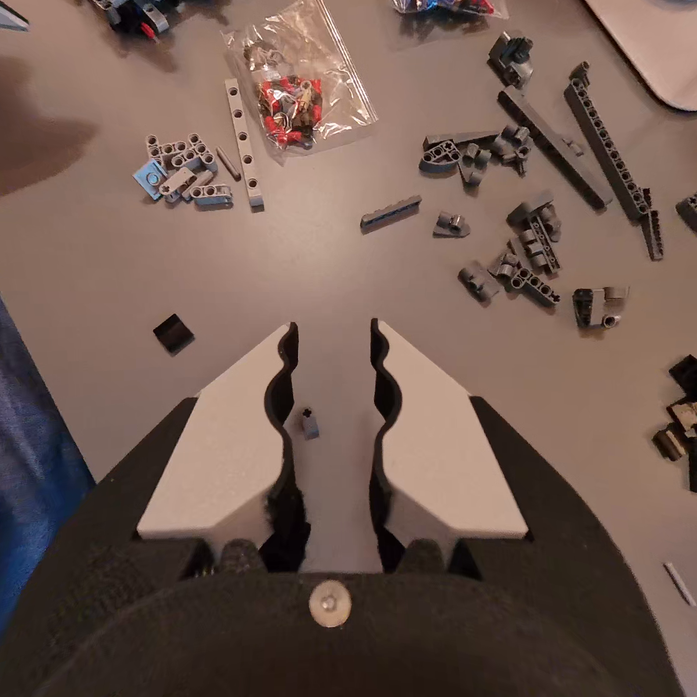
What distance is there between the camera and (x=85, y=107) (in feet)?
0.726

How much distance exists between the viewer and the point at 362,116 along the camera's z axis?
23.3 centimetres

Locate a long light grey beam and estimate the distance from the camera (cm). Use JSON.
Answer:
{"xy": [244, 143], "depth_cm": 21.9}

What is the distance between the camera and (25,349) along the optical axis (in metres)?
0.196

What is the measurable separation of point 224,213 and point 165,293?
0.061m

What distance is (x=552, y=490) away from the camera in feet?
0.232

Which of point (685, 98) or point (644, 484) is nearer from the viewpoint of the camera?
point (644, 484)

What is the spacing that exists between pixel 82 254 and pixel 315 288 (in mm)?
139

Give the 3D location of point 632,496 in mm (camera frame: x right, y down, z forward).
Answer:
(162, 85, 208)

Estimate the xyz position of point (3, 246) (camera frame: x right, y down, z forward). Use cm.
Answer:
(-20.2, -6.0, 20.0)

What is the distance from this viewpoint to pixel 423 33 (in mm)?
256

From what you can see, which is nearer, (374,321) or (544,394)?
(374,321)

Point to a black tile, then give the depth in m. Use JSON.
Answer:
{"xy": [173, 332], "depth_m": 0.197}

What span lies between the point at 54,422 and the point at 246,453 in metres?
0.191

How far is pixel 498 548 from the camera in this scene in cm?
6.0

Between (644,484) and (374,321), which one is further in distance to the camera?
(644,484)

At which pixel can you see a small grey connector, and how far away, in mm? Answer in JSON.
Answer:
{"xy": [309, 426], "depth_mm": 191}

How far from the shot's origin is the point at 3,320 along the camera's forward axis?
7.70 inches

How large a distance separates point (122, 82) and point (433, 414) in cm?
28.7

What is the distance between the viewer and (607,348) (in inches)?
8.82
